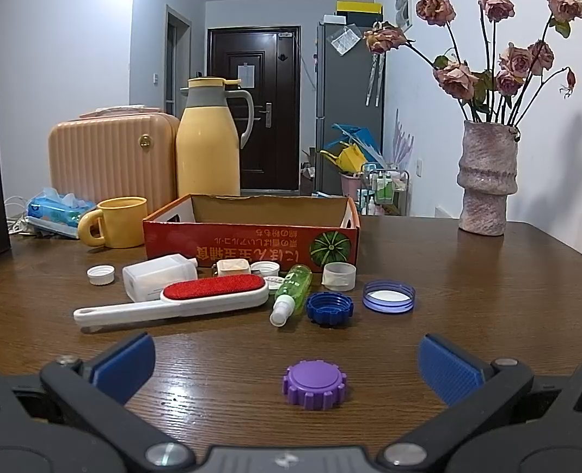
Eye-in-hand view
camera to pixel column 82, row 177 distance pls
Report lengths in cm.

~82.8 cm.

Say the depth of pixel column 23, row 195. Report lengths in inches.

~120.7 in.

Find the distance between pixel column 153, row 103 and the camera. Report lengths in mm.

~3379 mm.

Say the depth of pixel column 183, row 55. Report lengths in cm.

~414.2 cm.

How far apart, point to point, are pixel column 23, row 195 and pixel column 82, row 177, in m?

~2.968 m.

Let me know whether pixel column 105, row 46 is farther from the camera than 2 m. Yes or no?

Yes.

